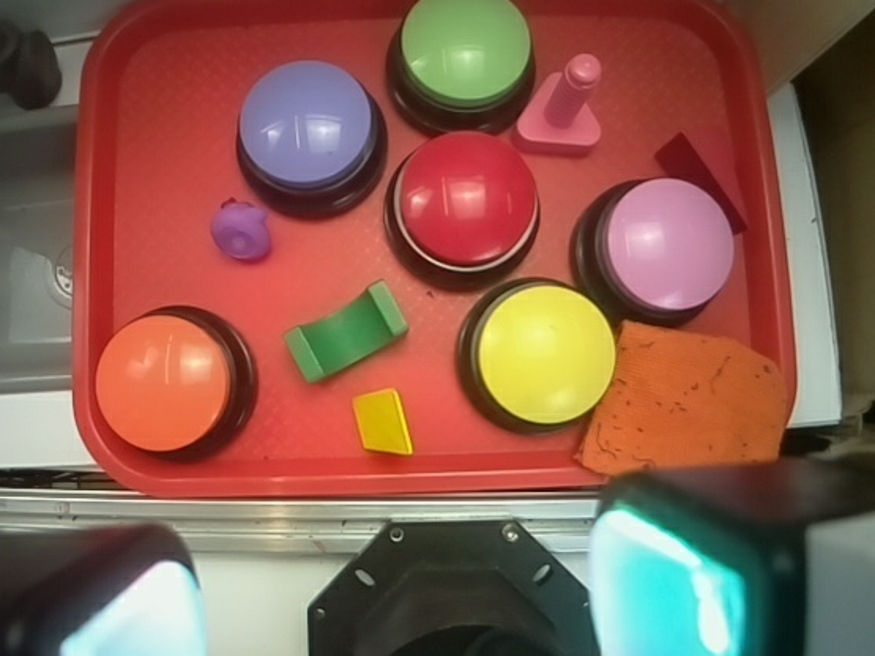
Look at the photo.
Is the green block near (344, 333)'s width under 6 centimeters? yes
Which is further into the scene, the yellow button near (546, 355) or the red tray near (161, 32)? the red tray
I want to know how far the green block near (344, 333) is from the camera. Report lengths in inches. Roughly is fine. 11 inches
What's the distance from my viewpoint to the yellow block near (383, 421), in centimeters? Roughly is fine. 26 centimeters
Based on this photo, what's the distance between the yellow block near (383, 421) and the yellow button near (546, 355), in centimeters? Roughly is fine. 9 centimeters
